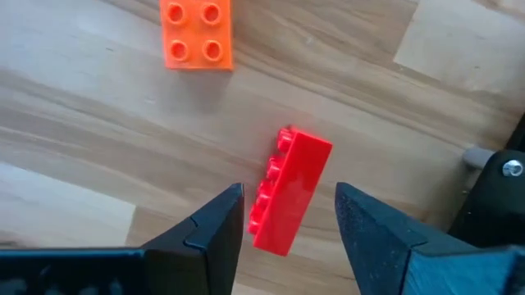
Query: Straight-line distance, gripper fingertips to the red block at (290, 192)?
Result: Measured at the fingertips, my distance to the red block at (290, 192) is 0.024 m.
